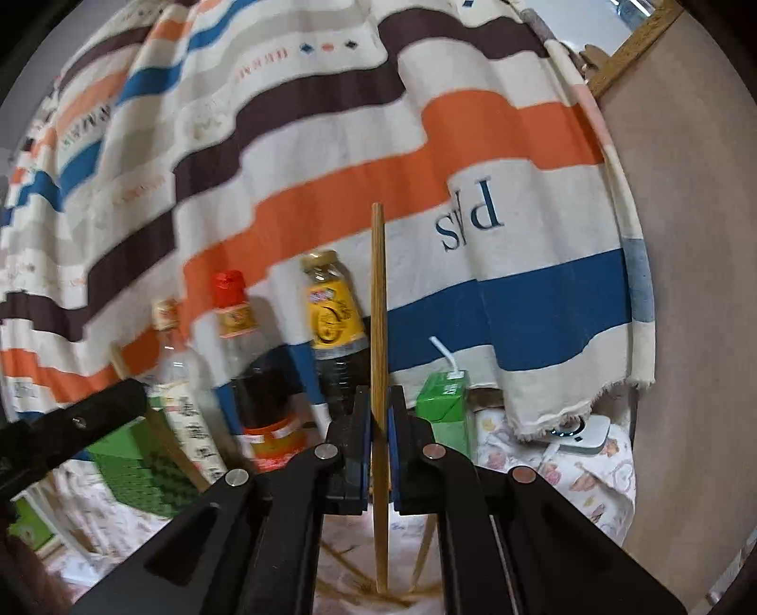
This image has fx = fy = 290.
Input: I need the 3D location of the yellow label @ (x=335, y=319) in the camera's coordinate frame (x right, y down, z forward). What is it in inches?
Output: (-1.4, 0.0, 9.2)
